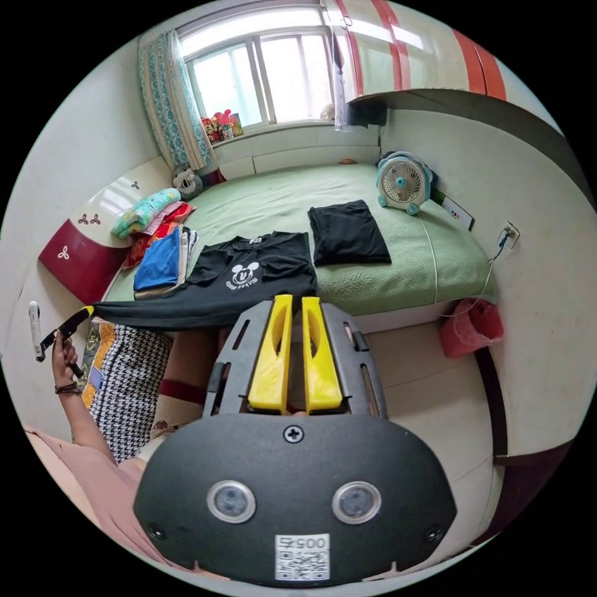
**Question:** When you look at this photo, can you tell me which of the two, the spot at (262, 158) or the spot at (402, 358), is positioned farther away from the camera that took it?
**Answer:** spot at (262, 158)

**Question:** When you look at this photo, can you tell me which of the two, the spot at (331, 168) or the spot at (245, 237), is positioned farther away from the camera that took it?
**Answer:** spot at (331, 168)

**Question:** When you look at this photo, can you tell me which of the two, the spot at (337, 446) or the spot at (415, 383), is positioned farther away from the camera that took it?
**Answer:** spot at (415, 383)

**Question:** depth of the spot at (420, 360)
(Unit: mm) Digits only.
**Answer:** 773

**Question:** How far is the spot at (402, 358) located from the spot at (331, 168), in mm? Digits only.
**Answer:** 1598

